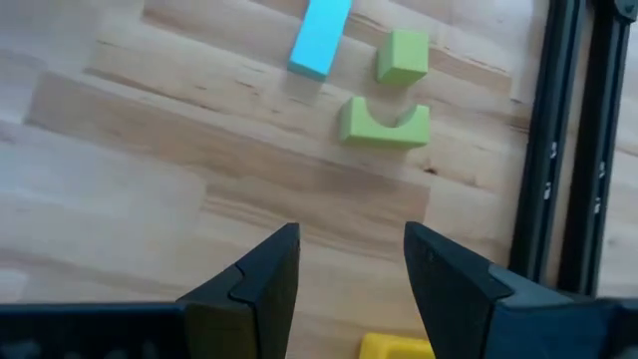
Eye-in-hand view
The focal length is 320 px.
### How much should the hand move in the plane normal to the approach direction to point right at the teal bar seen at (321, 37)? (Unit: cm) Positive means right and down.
[-1.4, -7.1]

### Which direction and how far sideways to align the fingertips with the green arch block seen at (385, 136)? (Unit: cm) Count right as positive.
+3.2

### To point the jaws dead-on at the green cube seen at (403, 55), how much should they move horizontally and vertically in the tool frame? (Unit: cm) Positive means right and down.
[+4.7, -5.9]

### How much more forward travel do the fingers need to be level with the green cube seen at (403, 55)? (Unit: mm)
160

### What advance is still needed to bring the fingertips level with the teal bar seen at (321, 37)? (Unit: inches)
6.6

